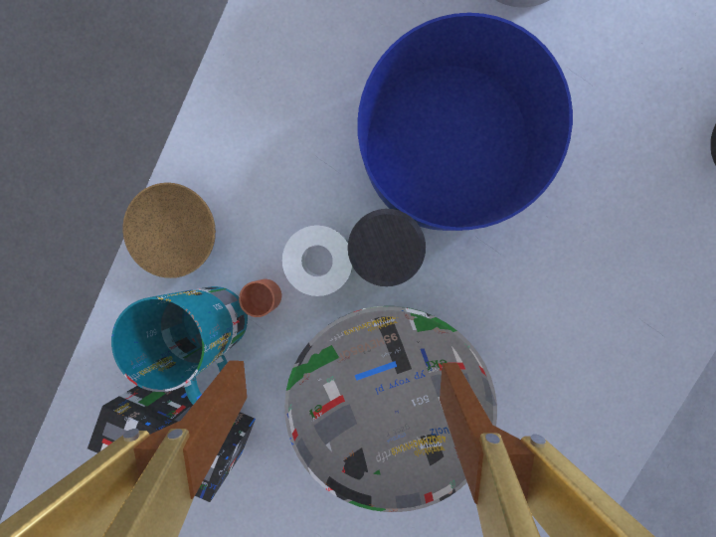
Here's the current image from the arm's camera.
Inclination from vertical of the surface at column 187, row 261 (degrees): 52°
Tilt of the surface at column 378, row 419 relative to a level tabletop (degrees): 0°
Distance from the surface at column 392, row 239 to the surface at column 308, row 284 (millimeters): 147 mm
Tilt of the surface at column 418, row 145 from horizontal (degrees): 0°
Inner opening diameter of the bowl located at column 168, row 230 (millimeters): 93 mm
